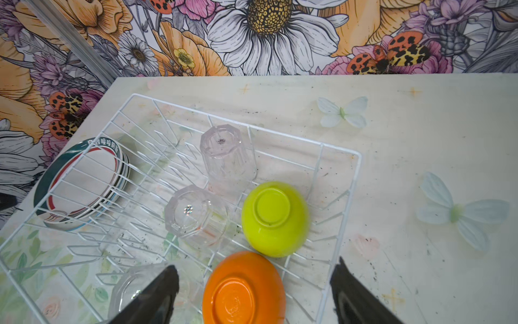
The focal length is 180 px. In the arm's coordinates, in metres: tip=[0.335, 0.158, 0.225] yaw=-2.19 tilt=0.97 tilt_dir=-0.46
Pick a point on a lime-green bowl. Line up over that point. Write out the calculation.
Lime-green bowl: pixel (274, 214)
Where the gripper would land: (281, 274)
Gap right in the image ≈ 0.001 m
Gap up in the image ≈ 0.067 m
Image right, in the arm's axes = (cos(yaw), sin(yaw)) = (cos(-2.19), sin(-2.19)) = (-0.580, -0.814)
Image up, in the arm's axes = (-sin(yaw), cos(yaw)) = (0.814, -0.580)
Move = gap right · image right + gap up · image up = 0.001 · (-0.580, -0.814) + 0.067 · (0.814, -0.580) = (0.054, -0.040) m
New position = tip + move = (0.335, 0.158) + (0.054, -0.040) = (0.389, 0.118) m
Distance to move = √(0.054² + (-0.040)²) = 0.067 m
Lined up before the move (within 0.02 m)? 0.067 ≥ 0.02, so no
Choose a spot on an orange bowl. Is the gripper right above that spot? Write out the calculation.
Orange bowl: pixel (243, 295)
Where the gripper would land: (281, 274)
Gap right in the image ≈ -0.040 m
Gap up in the image ≈ -0.020 m
Image right, in the arm's axes = (cos(yaw), sin(yaw)) = (cos(-2.19), sin(-2.19)) = (-0.580, -0.814)
Image up, in the arm's axes = (-sin(yaw), cos(yaw)) = (0.814, -0.580)
Move = gap right · image right + gap up · image up = -0.040 · (-0.580, -0.814) + (-0.020) · (0.814, -0.580) = (0.007, 0.044) m
New position = tip + move = (0.335, 0.158) + (0.007, 0.044) = (0.342, 0.202) m
Distance to move = √(0.007² + 0.044²) = 0.045 m
Lined up (within 0.02 m)? 0.045 ≥ 0.02, so no
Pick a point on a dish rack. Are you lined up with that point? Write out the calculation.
Dish rack: pixel (123, 239)
Where the gripper would land: (281, 274)
Gap right in the image ≈ -0.315 m
Gap up in the image ≈ 0.061 m
Image right, in the arm's axes = (cos(yaw), sin(yaw)) = (cos(-2.19), sin(-2.19)) = (-0.580, -0.814)
Image up, in the arm's axes = (-sin(yaw), cos(yaw)) = (0.814, -0.580)
Move = gap right · image right + gap up · image up = -0.315 · (-0.580, -0.814) + 0.061 · (0.814, -0.580) = (0.232, 0.221) m
New position = tip + move = (0.335, 0.158) + (0.232, 0.221) = (0.567, 0.379) m
Distance to move = √(0.232² + 0.221²) = 0.320 m
Lined up (within 0.02 m)? 0.320 ≥ 0.02, so no
